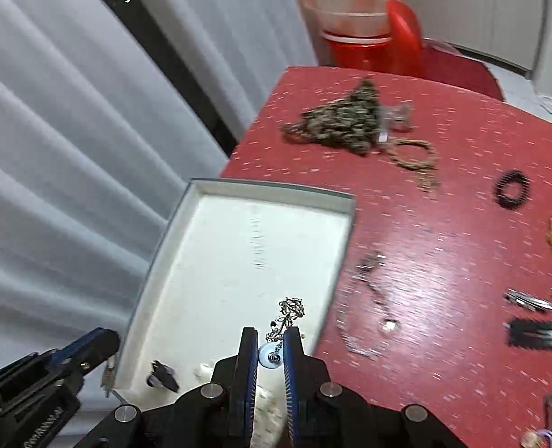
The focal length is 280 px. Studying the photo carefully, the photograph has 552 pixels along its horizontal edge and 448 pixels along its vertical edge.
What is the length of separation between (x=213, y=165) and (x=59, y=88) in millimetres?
377

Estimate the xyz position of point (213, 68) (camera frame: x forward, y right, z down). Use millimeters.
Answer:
(534, -130, -344)

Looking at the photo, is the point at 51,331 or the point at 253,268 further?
the point at 51,331

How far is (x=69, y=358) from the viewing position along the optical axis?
0.129 meters

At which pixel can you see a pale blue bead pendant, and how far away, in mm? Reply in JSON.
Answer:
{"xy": [269, 356], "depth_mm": 116}

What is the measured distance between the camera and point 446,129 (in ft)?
1.033

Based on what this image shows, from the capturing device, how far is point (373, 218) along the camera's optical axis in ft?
0.943

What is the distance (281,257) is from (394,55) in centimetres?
70.0

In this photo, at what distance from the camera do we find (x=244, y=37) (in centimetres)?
58.4

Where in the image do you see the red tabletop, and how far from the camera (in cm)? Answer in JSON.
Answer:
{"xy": [458, 238], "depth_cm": 24.8}

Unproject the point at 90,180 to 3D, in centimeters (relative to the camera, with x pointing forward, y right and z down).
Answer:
(34.6, -26.9, -7.5)

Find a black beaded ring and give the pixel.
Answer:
(513,189)

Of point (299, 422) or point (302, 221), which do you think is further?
point (302, 221)

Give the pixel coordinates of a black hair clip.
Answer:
(538, 334)

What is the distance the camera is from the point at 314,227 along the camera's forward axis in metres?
0.299

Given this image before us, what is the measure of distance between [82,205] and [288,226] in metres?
0.327

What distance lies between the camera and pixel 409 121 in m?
0.316

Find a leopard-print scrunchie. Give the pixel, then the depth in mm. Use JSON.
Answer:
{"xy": [344, 120], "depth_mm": 324}

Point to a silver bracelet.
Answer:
(367, 311)

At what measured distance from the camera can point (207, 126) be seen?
66.5 centimetres

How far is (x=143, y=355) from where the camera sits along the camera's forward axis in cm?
29.2

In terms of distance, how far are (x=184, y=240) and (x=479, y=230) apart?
35.3cm

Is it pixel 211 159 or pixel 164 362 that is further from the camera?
pixel 211 159
